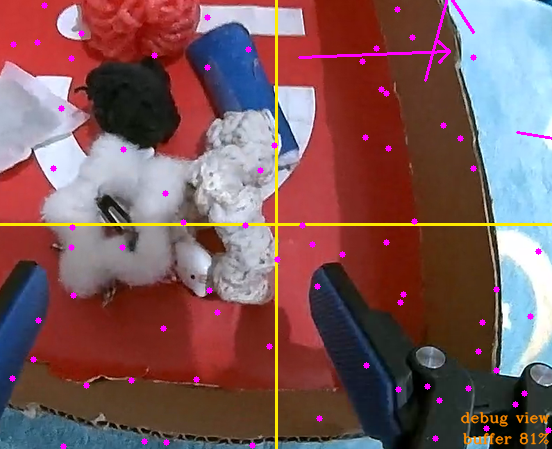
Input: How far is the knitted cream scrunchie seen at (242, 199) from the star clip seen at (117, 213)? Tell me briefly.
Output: Straight line: 2.0 inches.
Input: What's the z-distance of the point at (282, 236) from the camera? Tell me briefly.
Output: About 6.7 inches.
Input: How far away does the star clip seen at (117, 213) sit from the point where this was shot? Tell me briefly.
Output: 5.9 inches or so.
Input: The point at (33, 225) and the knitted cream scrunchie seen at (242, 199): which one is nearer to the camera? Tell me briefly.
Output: The knitted cream scrunchie seen at (242, 199), I think.
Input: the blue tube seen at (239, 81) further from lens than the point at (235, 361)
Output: Yes
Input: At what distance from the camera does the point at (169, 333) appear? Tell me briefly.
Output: It's about 6.0 inches away.
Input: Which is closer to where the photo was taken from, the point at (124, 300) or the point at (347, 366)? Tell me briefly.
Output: Closer: the point at (347, 366)
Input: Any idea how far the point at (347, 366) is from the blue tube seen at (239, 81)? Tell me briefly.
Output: My estimate is 5.0 inches.
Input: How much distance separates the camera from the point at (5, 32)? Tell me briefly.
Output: 7.4 inches, roughly.
